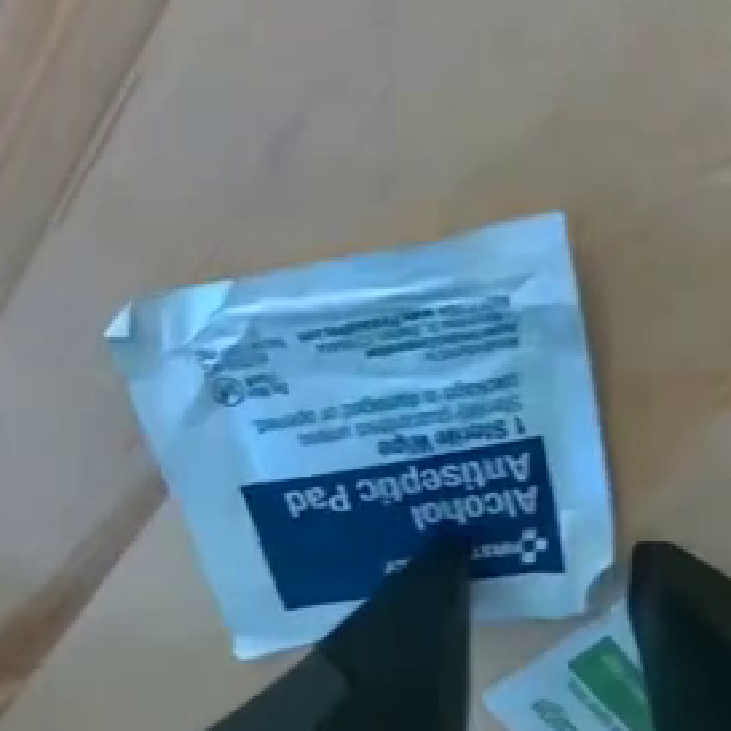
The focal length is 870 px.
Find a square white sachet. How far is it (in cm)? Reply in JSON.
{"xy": [378, 437], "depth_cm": 10.3}
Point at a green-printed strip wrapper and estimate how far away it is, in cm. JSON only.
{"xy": [569, 713], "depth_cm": 11.7}
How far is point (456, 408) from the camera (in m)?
0.100
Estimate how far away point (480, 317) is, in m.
0.096
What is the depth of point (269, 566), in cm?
11.1
